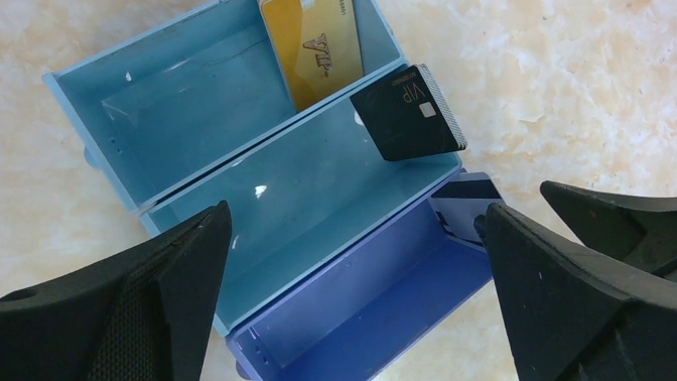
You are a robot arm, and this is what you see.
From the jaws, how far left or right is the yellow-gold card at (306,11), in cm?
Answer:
Left: 2.9 cm.
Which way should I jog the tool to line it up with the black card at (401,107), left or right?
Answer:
Right.
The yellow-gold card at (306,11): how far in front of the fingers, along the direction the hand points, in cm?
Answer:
14.3 cm.
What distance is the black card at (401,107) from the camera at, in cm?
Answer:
27.0 cm.
